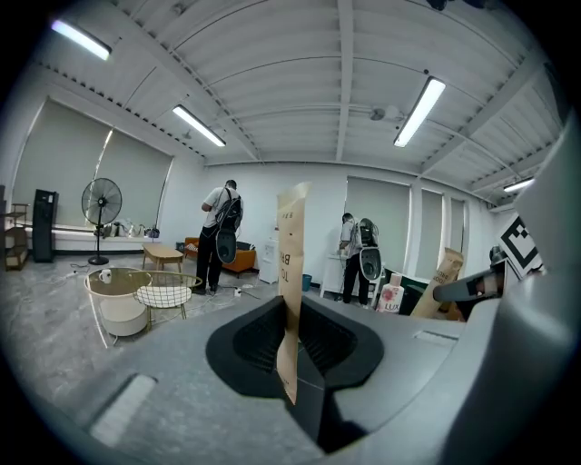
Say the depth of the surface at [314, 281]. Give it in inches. 109.4 in
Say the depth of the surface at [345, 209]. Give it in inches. 113.0 in
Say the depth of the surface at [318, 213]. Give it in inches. 114.4 in
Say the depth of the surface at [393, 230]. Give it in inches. 103.1 in
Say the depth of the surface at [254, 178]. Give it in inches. 130.6 in
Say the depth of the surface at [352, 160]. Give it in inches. 103.0 in
